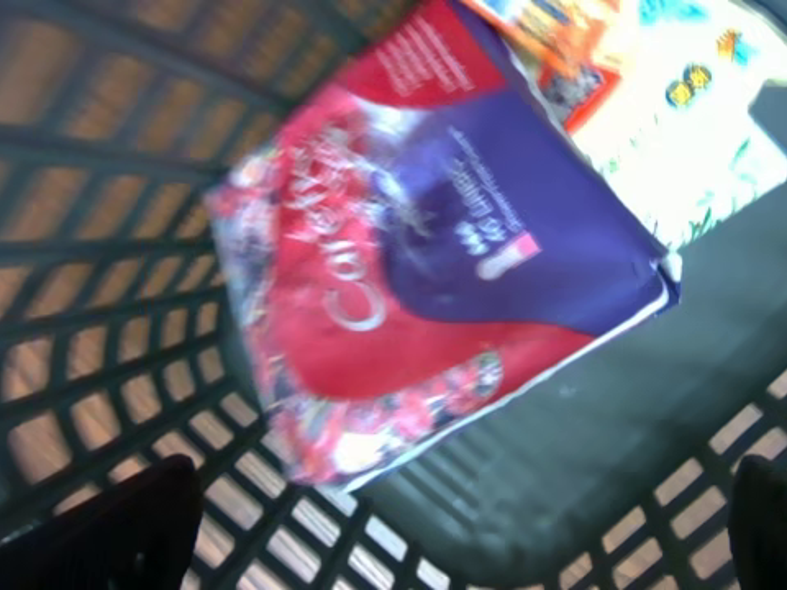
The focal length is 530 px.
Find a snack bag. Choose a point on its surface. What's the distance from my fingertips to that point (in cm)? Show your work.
Where the fingertips would meet: pixel (448, 484), depth: about 9.5 cm
Snack bag: pixel (440, 259), depth: about 15.3 cm
Forward = object depth - fingertip depth = 15.3 - 9.5 = 5.8 cm
Right of the fingertips: about -0.3 cm
Down from the fingertips: about -4.4 cm
Total distance = sqrt(forward^2 + right^2 + down^2) = sqrt(5.8^2 + (-0.3)^2 + (-4.4)^2) = 7.3 cm
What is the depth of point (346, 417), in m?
0.150
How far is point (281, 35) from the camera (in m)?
0.167
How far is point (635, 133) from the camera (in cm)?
24.1
